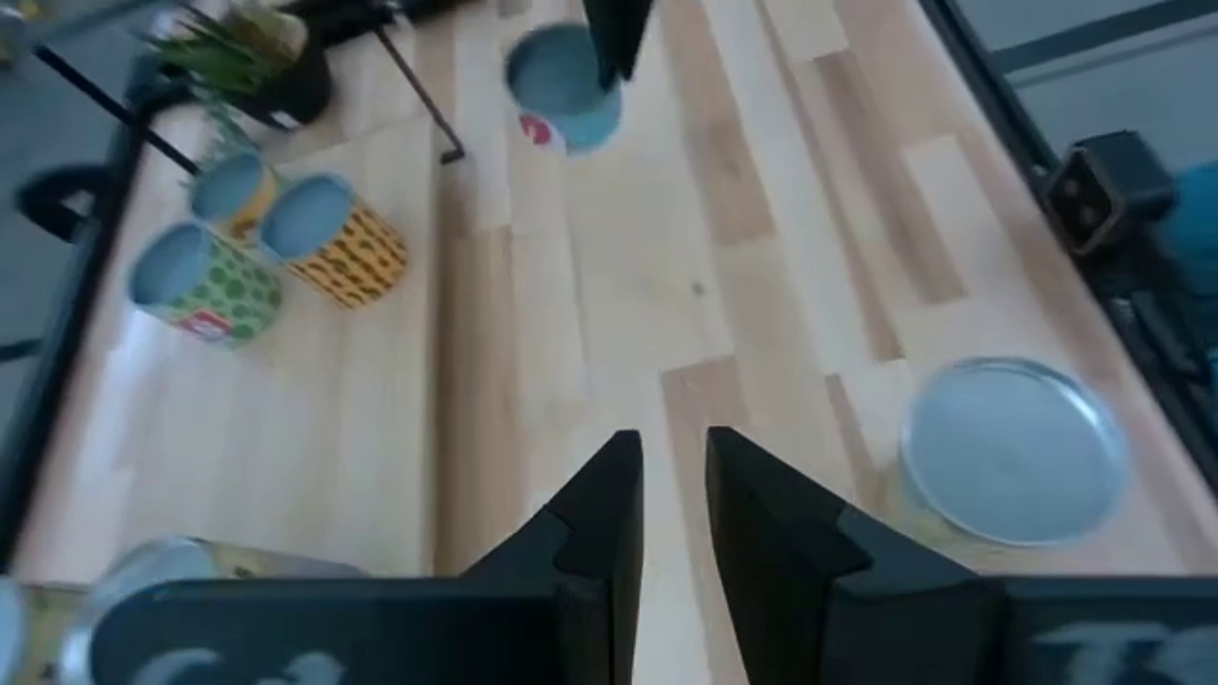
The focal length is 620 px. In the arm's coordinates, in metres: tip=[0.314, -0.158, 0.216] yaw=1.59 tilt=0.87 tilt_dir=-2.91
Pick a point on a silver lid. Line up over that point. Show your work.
Silver lid: at (1013, 440)
Where the gripper would land: (748, 600)
Error right in the picture ≈ 0.101 m
Error up in the picture ≈ 0.039 m
Picture right, in the arm's axes = (cos(yaw), sin(yaw)) = (cos(1.59), sin(1.59)) = (-0.019, 1.000)
Picture up, in the arm's axes = (-sin(yaw), cos(yaw)) = (-1.000, -0.019)
Move = error right × picture right + error up × picture up = 0.101 × (-0.019, 1.000) + 0.039 × (-1.000, -0.019) = (-0.041, 0.100) m
New position = tip + move = (0.314, -0.158) + (-0.041, 0.100) = (0.273, -0.058) m
Length of the move = √((-0.041)² + 0.100²) = 0.108 m
Lined up before moving (within 0.02 m)? 0.108 ≥ 0.02, so no
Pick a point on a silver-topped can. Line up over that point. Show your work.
Silver-topped can: at (166, 560)
Where the gripper would land: (748, 600)
Error right in the picture ≈ -0.212 m
Error up in the picture ≈ 0.004 m
Picture right, in the arm's axes = (cos(yaw), sin(yaw)) = (cos(1.59), sin(1.59)) = (-0.019, 1.000)
Picture up, in the arm's axes = (-sin(yaw), cos(yaw)) = (-1.000, -0.019)
Move = error right × picture right + error up × picture up = -0.212 × (-0.019, 1.000) + 0.004 × (-1.000, -0.019) = (0.000, -0.212) m
New position = tip + move = (0.314, -0.158) + (0.000, -0.212) = (0.314, -0.370) m
Length of the move = √(0.000² + (-0.212)²) = 0.212 m
Lined up before moving (within 0.02 m)? 0.212 ≥ 0.02, so no
